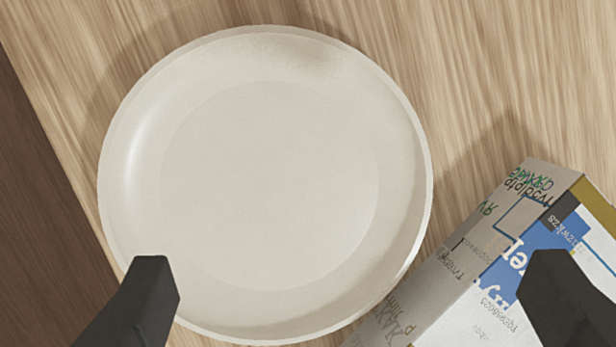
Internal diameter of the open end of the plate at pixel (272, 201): 15.8 centimeters
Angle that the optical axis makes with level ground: 75°
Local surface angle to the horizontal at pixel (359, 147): 0°
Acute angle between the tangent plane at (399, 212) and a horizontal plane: 25°
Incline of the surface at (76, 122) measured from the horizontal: 0°
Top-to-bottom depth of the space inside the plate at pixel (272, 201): 1.5 centimeters
